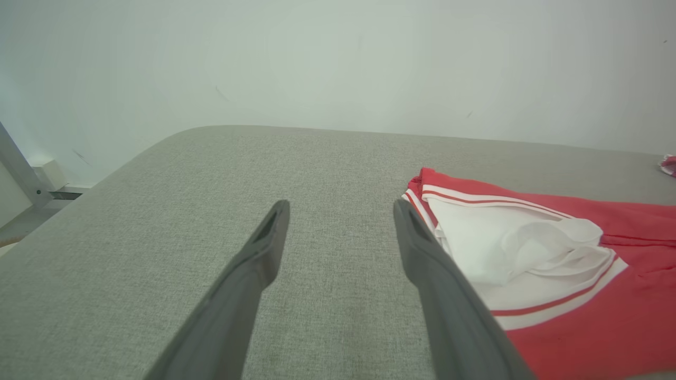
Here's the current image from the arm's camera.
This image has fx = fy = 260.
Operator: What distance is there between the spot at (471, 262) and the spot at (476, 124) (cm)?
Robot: 52.8 cm.
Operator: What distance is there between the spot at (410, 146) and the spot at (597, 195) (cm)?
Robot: 23.8 cm.
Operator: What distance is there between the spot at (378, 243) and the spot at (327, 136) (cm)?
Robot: 24.9 cm.
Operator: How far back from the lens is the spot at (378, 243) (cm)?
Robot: 22.4 cm.
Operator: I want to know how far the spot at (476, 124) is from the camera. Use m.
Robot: 0.612 m.
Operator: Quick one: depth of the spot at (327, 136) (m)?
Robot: 0.420 m.
